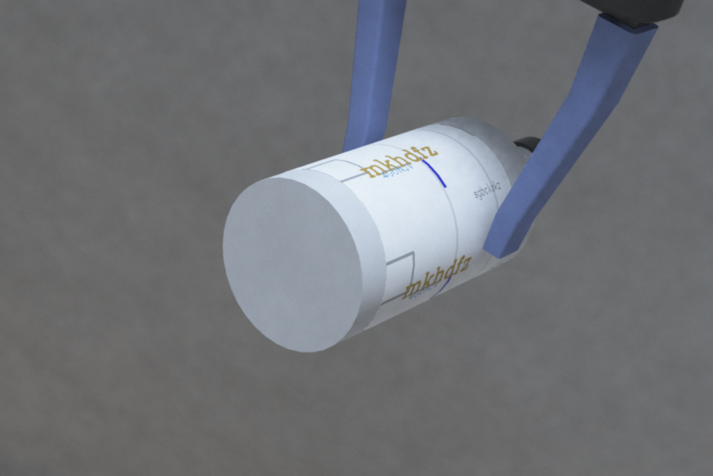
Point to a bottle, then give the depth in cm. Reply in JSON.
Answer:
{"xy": [369, 230], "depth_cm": 55.9}

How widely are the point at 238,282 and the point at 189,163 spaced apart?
0.535 meters

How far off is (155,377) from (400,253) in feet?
2.824

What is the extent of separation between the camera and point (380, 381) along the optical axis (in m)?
1.241

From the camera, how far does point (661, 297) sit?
3.319 feet

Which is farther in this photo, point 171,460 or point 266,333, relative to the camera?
point 171,460

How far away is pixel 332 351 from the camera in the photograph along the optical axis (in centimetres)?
123.6

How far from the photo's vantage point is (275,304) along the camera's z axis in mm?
583

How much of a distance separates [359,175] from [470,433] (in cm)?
70.0

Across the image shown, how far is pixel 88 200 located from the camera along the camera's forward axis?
1.214 m

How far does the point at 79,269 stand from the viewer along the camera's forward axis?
130.4cm

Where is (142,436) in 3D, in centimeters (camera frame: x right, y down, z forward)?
(-21.3, 19.8, 150.6)

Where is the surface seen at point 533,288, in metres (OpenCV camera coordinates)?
(0.125, 0.036, 1.062)

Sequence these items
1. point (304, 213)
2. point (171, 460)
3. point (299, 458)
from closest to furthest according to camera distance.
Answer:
point (304, 213) < point (299, 458) < point (171, 460)

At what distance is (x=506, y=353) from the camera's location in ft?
3.728

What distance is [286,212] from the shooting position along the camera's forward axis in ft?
1.865

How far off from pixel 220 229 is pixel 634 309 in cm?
33.0

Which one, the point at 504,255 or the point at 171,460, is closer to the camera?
the point at 504,255
